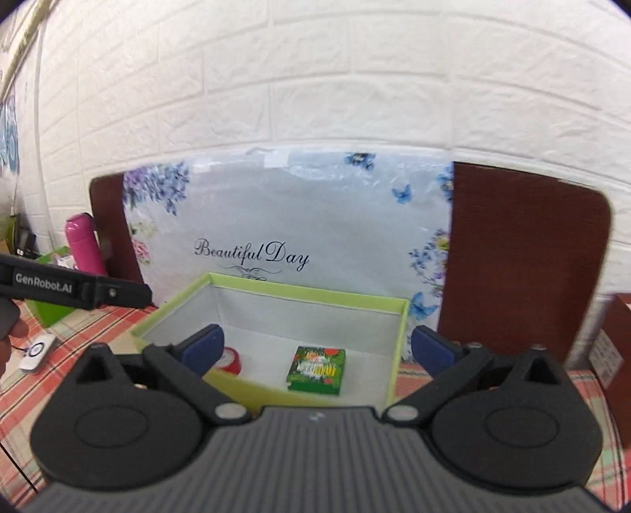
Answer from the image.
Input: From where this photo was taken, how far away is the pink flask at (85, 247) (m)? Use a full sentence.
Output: The pink flask at (85, 247) lies at roughly 0.437 m from the camera.
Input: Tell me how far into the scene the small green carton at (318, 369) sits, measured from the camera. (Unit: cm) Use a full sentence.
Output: The small green carton at (318, 369) sits 31.3 cm from the camera.
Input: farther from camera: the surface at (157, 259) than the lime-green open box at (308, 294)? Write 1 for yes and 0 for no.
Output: 1
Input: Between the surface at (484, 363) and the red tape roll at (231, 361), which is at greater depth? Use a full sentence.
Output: Of the surface at (484, 363) and the red tape roll at (231, 361), the one with the larger depth is the red tape roll at (231, 361).
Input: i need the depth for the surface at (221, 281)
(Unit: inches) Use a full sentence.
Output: From where the picture was taken, the surface at (221, 281) is about 15.6 in away.
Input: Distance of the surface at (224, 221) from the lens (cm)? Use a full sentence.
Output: The surface at (224, 221) has a depth from the camera of 35.6 cm.
